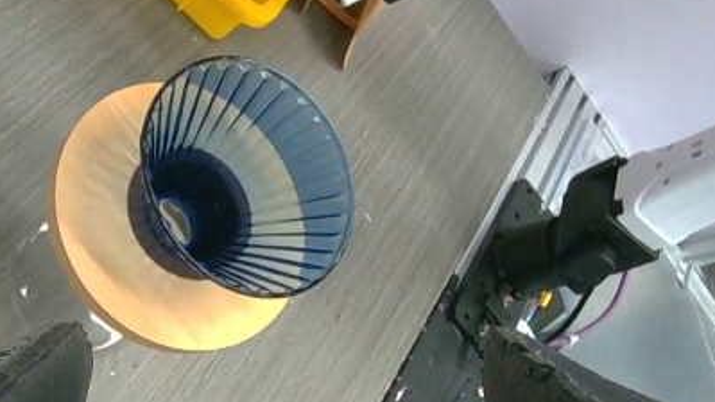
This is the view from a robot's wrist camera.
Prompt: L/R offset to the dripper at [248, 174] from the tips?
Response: 1.8 centimeters left

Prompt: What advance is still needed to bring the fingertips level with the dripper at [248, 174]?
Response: approx. 14.7 centimeters

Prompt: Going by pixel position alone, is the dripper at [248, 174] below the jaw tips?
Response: no

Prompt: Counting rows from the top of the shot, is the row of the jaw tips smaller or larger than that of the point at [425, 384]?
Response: smaller

